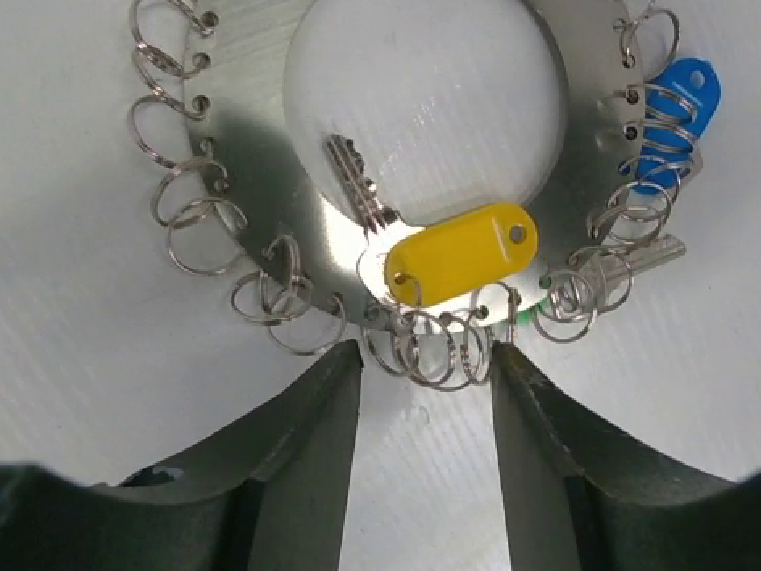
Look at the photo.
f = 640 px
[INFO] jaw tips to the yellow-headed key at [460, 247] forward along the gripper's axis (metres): 0.05
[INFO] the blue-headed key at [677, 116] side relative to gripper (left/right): right
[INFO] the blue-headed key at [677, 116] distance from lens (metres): 0.21
